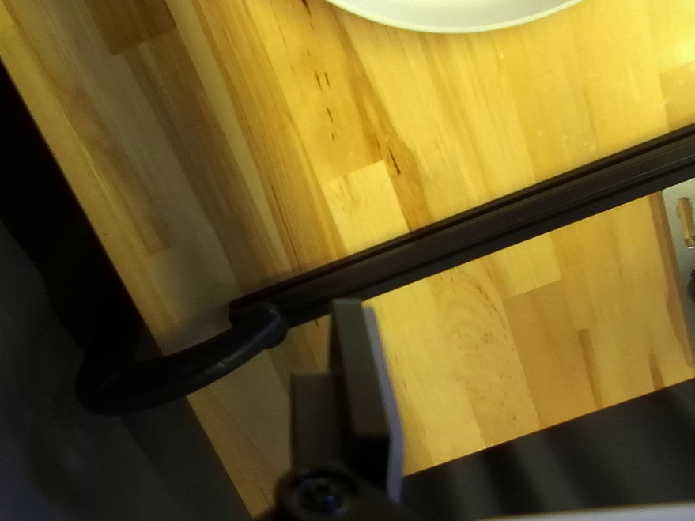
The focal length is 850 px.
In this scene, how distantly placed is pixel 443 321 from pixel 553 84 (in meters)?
0.137

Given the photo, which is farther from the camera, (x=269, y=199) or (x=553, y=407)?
(x=553, y=407)

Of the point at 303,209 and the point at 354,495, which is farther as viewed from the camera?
the point at 303,209

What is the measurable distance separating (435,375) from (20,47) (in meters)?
0.284

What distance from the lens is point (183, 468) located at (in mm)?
512

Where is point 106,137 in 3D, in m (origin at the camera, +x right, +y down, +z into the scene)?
(-0.121, -0.061, 0.421)

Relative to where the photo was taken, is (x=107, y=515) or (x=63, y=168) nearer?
(x=63, y=168)

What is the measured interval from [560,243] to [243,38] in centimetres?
20.0

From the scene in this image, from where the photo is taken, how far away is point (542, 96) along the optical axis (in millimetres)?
442

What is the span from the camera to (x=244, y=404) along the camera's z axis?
492 millimetres

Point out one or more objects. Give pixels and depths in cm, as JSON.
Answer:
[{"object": "black rail", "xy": [613, 179], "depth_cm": 45.8}]

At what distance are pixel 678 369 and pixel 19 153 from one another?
1.291 feet

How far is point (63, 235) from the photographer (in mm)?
455

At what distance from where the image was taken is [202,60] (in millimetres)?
413

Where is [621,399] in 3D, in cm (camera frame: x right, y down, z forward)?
(16.3, 8.4, 52.0)

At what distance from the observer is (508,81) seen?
17.19 inches

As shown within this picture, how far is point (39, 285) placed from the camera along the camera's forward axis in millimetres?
484

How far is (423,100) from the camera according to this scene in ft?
1.426
